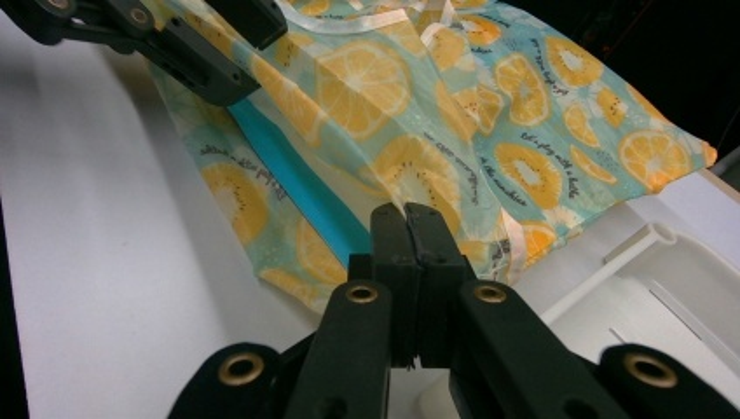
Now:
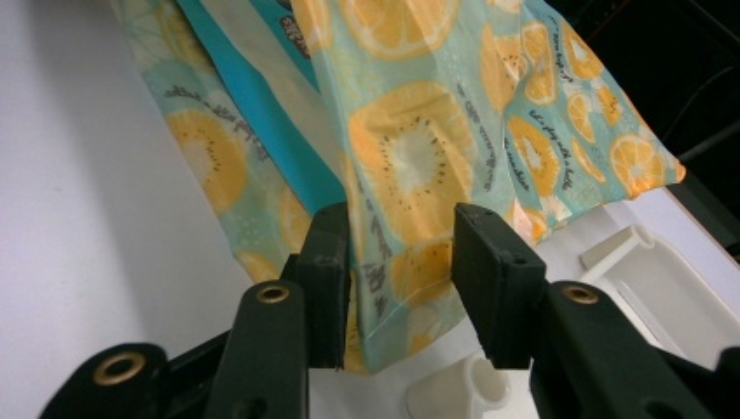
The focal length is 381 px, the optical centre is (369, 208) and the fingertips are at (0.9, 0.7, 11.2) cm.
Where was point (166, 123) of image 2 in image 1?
[201, 175]
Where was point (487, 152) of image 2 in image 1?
[467, 173]
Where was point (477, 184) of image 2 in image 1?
[464, 198]
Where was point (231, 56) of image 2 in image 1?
[252, 116]
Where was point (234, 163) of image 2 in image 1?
[257, 203]
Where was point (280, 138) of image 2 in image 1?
[296, 179]
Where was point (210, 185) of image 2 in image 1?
[237, 222]
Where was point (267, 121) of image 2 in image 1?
[285, 165]
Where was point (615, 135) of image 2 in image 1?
[622, 134]
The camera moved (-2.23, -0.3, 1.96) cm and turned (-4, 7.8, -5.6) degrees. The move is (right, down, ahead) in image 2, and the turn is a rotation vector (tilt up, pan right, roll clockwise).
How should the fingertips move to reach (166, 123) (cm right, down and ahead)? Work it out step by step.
Match in image 1: (201, 175)
Lens distortion: small
Corrected for the turn = (201, 175) rotated by (4, -7.8, 5.6) degrees = (138, 124)
Disparity in x = 138 - 166 = -28 px
Pixels from centre = 138 - 369 = -231 px
Depth = (focal length × move right - pixels from centre × move ahead) / disparity = (381 × (-2.23) - (-231) × 1.96) / (-28) = (-849.63 - (-452.76)) / (-28) = -396.87 / (-28) = 14.2 cm
Right of the camera = (x - centre x) × depth / focal length = (166 - 369) × 14.2 / 381 = -7.6 cm
Down from the camera = (y - centre y) × depth / focal length = (123 - 208) × 14.2 / 381 = -3.2 cm
Offset = (right, down, depth) - fingertips = (-7.6, -3.2, 14.2) - (0.9, 0.7, 11.2) = (-8.5, -3.9, 3.0) cm
Between the fingers? no
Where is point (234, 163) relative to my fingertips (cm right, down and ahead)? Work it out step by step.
Match in image 1: (257, 203)
Lens distortion: small
Corrected for the turn = (257, 203) rotated by (4, -7.8, 5.6) degrees = (200, 161)
Disparity in x = 200 - 234 = -34 px
Pixels from centre = 200 - 369 = -169 px
Depth = (focal length × move right - pixels from centre × move ahead) / disparity = (381 × (-2.23) - (-169) × 1.96) / (-34) = (-849.63 - (-331.24)) / (-34) = -518.39 / (-34) = 15.2 cm
Right of the camera = (x - centre x) × depth / focal length = (234 - 369) × 15.2 / 381 = -5.4 cm
Down from the camera = (y - centre y) × depth / focal length = (163 - 208) × 15.2 / 381 = -1.8 cm
Offset = (right, down, depth) - fingertips = (-5.4, -1.8, 15.2) - (0.9, 0.7, 11.2) = (-6.3, -2.5, 4.0) cm
Between the fingers? no
